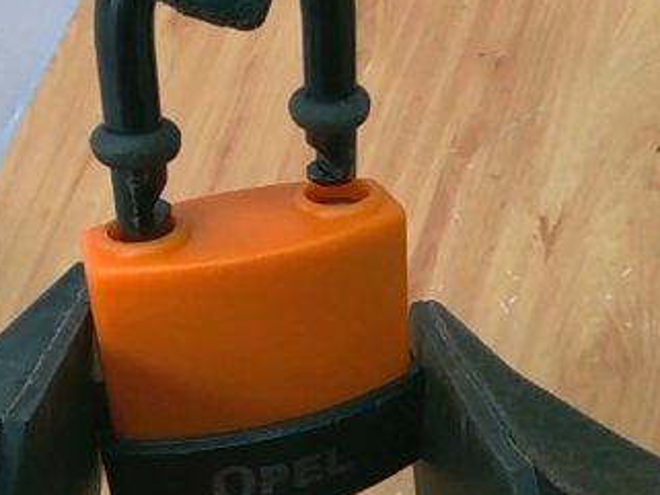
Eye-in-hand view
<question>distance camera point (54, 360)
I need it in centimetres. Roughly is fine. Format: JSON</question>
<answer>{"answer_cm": 10}</answer>
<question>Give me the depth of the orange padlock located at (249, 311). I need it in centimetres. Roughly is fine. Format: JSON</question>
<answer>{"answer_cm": 11}</answer>
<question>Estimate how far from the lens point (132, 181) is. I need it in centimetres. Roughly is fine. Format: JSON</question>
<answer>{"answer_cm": 11}</answer>
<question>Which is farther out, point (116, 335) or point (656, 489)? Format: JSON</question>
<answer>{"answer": "point (116, 335)"}</answer>
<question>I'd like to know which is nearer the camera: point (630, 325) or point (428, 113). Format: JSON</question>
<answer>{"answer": "point (630, 325)"}</answer>
